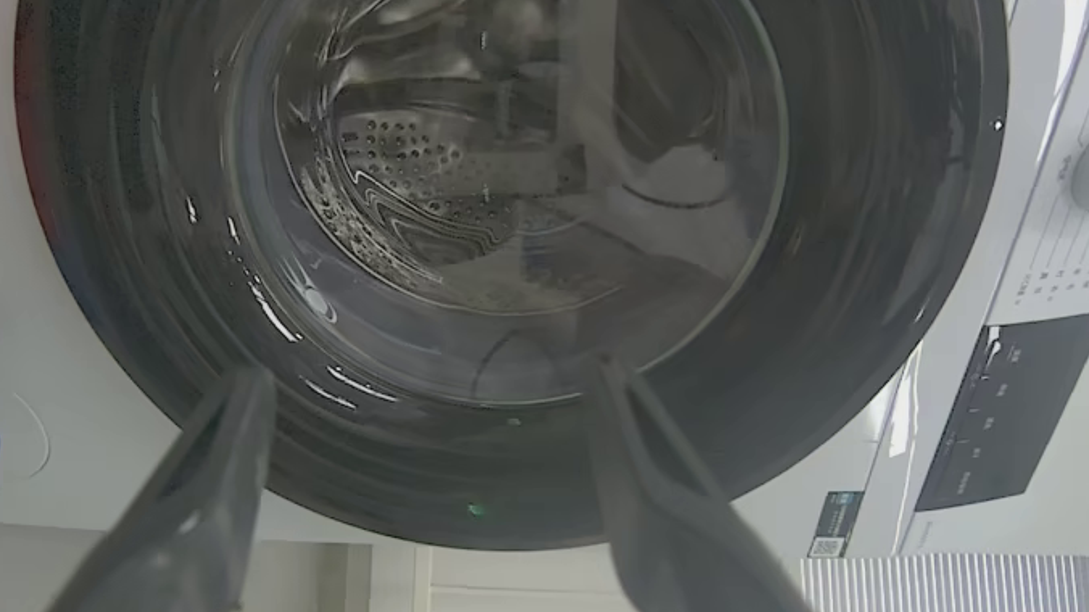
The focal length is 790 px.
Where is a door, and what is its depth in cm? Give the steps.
Position in the image: (115, 97)
Opposite edges: (26, 161), (993, 161)
Apparent span = 993 - 26 = 967 px
Actual span ≈ 48.8 cm
Depth = focal length × actual span / apparent span = 790 × 48.8 / 967 = 39.9 cm
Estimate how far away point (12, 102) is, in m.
0.44
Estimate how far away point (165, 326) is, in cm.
45.8
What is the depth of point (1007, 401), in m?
0.50
